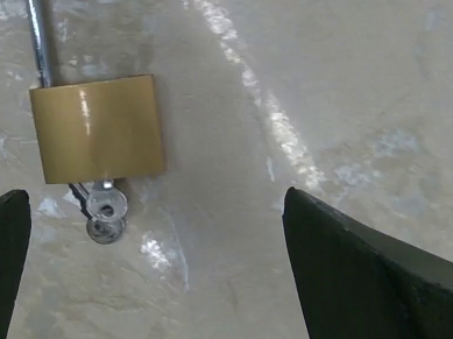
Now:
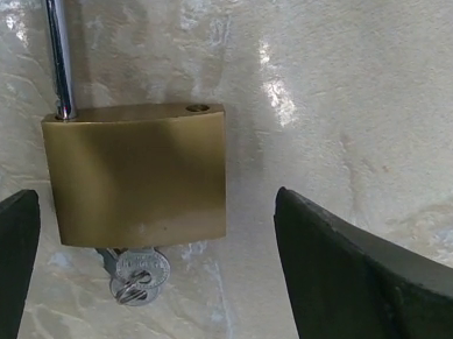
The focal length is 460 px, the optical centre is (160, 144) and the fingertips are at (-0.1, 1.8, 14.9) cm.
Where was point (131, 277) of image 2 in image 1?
[98, 211]
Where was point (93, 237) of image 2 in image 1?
[68, 174]
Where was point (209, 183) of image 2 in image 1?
[147, 128]
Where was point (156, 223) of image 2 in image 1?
[112, 160]
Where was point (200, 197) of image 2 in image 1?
[143, 139]
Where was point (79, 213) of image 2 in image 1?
[57, 156]
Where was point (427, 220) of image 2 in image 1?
[328, 162]
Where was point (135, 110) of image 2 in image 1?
[95, 81]
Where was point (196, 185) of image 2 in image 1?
[138, 130]
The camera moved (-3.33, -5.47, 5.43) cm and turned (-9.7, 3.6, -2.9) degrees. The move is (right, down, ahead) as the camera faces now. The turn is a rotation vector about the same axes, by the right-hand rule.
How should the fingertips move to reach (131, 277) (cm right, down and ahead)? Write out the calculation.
Same point in image 1: (98, 211)
Lens distortion: small
Corrected for the turn = (98, 211) rotated by (9.7, -3.6, 2.9) degrees = (68, 129)
Parallax in y = 129 - 277 = -148 px
Pixels from centre = 129 - 144 = -15 px
Depth = (focal length * move down - pixels from centre * move ahead) / parallax = (460 * (-5.47) - (-15) * 5.43) / (-148) = (-2516.2 - (-81.45)) / (-148) = -2434.75 / (-148) = 16.5 cm
Right of the camera = (x - centre x) * depth / focal length = (131 - 160) * 16.5 / 460 = -1.0 cm
Down from the camera = (y - centre y) * depth / focal length = (277 - 144) * 16.5 / 460 = 4.8 cm
Offset = (right, down, depth) - fingertips = (-1.0, 4.8, 16.5) - (-0.1, 1.8, 14.9) = (-0.9, 3.0, 1.6) cm
Would the fingertips close on that exact spot? no
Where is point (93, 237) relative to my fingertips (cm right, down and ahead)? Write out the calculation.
Same point in image 1: (68, 174)
Lens distortion: small
Corrected for the turn = (68, 174) rotated by (9.7, -3.6, 2.9) degrees = (38, 90)
Parallax in y = 90 - 237 = -147 px
Pixels from centre = 90 - 144 = -54 px
Depth = (focal length * move down - pixels from centre * move ahead) / parallax = (460 * (-5.47) - (-54) * 5.43) / (-147) = (-2516.2 - (-293.22)) / (-147) = -2222.98 / (-147) = 15.1 cm
Right of the camera = (x - centre x) * depth / focal length = (93 - 160) * 15.1 / 460 = -2.2 cm
Down from the camera = (y - centre y) * depth / focal length = (237 - 144) * 15.1 / 460 = 3.1 cm
Offset = (right, down, depth) - fingertips = (-2.2, 3.1, 15.1) - (-0.1, 1.8, 14.9) = (-2.1, 1.3, 0.2) cm
Would the fingertips close on that exact spot? maybe
